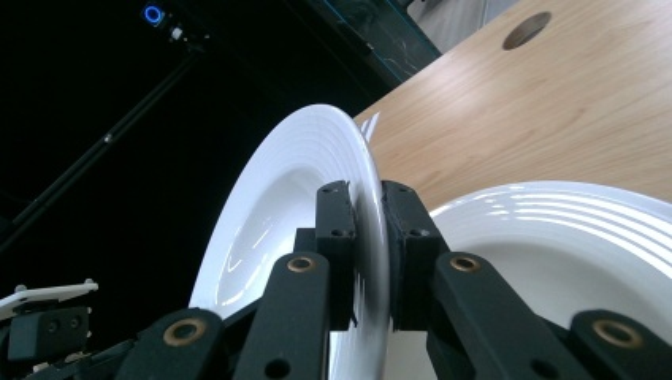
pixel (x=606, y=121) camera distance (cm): 21.4
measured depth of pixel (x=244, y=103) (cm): 147.6
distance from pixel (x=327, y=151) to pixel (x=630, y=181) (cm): 16.1
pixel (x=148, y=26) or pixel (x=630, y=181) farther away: pixel (x=148, y=26)
